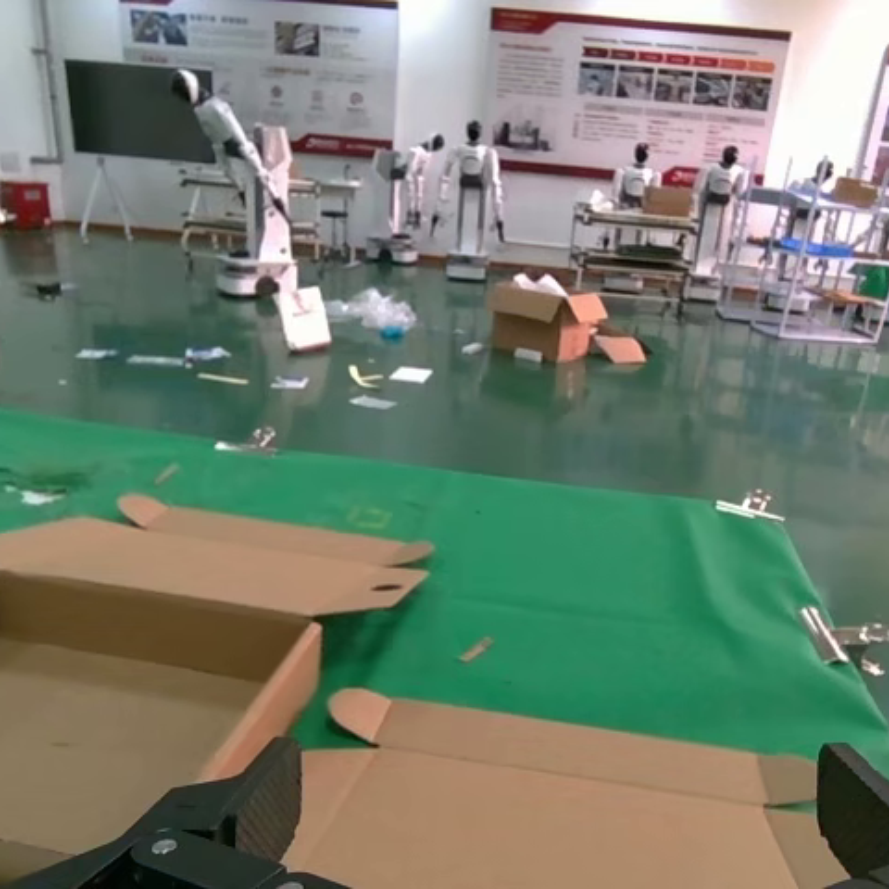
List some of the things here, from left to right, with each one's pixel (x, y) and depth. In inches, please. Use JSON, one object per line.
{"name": "red box", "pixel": [28, 202], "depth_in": 258.7}
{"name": "black display screen", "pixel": [115, 108], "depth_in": 251.2}
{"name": "white humanoid robot", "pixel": [267, 267], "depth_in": 210.4}
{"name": "white sign board", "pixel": [323, 71], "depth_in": 258.6}
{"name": "clear plastic bag", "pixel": [376, 310], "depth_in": 200.6}
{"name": "white humanoid robot", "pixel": [404, 176], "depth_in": 269.2}
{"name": "open cardboard box", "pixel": [445, 797], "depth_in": 16.1}
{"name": "white humanoid robot", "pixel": [475, 165], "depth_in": 261.9}
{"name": "open cardboard box", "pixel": [560, 328], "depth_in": 171.5}
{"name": "white sign board", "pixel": [571, 95], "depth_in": 250.5}
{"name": "white humanoid robot", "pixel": [630, 182], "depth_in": 253.5}
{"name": "white humanoid robot", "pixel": [719, 186], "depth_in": 244.9}

